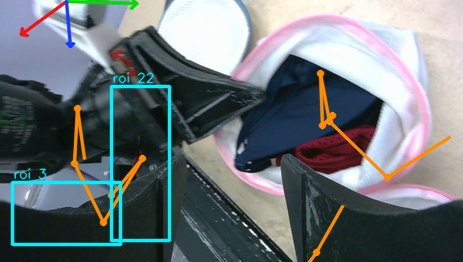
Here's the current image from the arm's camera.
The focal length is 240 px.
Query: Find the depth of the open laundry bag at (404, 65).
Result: Around 6.3in
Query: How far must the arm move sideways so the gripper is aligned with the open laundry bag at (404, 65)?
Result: Right 4.6in
